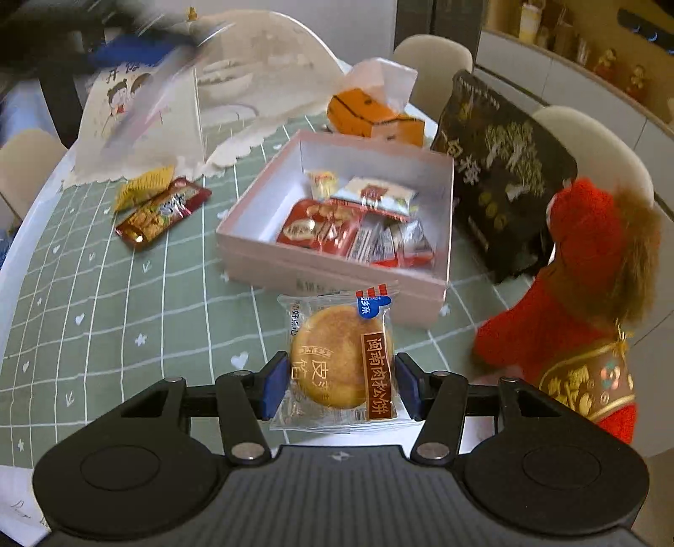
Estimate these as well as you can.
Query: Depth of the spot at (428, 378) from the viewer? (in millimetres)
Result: The range from the camera to the spot at (428, 378) is 96 millimetres.
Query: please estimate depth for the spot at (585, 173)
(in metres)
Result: The spot at (585, 173) lies at roughly 0.458 metres from the camera.
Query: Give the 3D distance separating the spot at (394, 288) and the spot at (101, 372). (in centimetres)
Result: The real-world distance between the spot at (394, 288) and the spot at (101, 372) is approximately 28.6 centimetres.
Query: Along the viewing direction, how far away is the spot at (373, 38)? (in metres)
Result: The depth of the spot at (373, 38) is 1.552 metres.
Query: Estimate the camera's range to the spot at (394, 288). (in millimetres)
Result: Relative to the camera, the spot at (394, 288) sits at a depth of 238 millimetres.
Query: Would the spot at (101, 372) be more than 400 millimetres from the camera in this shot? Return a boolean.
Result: False
